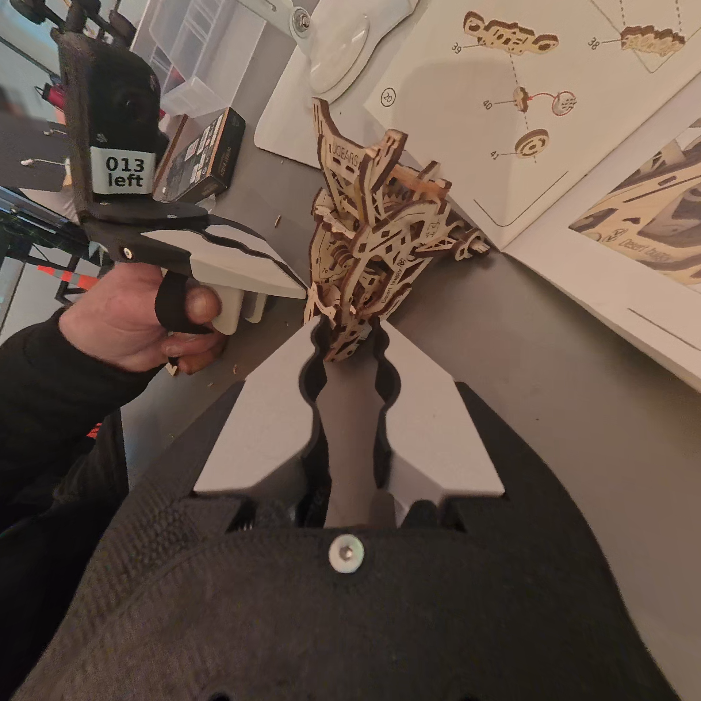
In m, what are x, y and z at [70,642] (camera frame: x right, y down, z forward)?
(-0.041, 0.043, 0.043)

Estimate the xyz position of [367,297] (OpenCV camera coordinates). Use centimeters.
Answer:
(0.7, -2.4, 13.0)

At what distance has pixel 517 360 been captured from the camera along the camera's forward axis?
0.387 ft

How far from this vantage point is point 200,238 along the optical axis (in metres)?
0.182

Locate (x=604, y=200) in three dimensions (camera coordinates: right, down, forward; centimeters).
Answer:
(8.8, -5.2, 10.2)

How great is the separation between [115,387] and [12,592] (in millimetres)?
183

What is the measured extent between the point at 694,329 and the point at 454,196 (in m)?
0.091

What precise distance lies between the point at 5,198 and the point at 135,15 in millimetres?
3737

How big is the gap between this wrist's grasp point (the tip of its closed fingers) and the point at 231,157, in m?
0.323

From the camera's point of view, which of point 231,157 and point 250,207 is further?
point 231,157

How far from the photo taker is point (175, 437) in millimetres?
290

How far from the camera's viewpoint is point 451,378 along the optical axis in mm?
95

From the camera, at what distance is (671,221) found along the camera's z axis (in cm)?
8.6

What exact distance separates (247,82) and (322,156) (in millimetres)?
419

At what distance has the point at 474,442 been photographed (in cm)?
7.4

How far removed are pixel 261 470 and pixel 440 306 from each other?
4.41 inches

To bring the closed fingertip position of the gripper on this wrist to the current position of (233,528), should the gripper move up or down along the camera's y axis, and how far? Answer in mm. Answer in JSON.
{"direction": "down", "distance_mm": 49}

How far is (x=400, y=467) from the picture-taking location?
6.9 centimetres

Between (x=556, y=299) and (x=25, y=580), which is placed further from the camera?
(x=25, y=580)

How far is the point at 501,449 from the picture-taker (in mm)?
72

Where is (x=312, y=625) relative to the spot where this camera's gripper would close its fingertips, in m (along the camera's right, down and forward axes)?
(-0.006, 0.054, -0.111)

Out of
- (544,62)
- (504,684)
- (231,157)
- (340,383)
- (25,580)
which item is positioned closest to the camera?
(504,684)

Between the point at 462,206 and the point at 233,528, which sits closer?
the point at 233,528

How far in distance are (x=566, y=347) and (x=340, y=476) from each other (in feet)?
0.395

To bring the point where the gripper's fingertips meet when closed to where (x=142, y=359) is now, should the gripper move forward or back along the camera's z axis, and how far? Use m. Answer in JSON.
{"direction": "forward", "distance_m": 0.092}

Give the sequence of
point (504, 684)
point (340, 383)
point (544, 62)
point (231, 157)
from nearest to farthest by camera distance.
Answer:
point (504, 684) → point (544, 62) → point (340, 383) → point (231, 157)

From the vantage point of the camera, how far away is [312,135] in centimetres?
25.0
